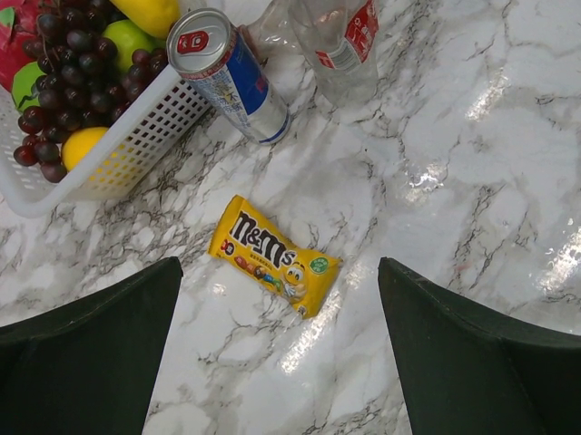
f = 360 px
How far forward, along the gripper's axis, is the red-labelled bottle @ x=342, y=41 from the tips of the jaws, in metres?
0.186
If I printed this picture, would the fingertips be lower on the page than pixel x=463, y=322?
no
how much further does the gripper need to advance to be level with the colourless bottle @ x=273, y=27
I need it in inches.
13.2
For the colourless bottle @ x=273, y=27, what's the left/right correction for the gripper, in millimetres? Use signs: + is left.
15
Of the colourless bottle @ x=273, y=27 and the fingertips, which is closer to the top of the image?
the colourless bottle @ x=273, y=27
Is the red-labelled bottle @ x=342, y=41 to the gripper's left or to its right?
right
